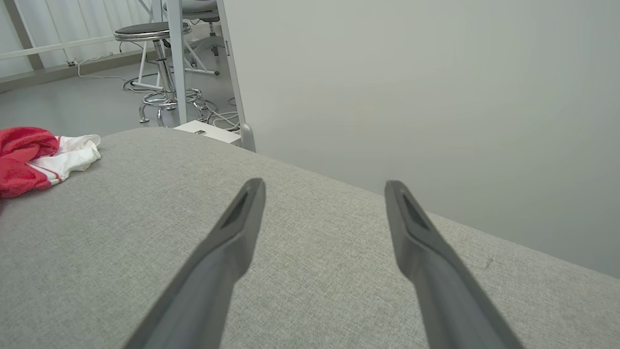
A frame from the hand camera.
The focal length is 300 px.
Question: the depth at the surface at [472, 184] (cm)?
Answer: 46.7 cm

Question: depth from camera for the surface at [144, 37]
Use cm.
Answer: 124.4 cm

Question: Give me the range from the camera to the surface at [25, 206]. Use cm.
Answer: 33.9 cm

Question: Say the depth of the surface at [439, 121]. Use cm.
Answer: 45.6 cm

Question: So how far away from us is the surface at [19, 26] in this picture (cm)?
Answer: 221.0 cm

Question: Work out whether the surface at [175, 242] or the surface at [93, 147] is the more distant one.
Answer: The surface at [93, 147]

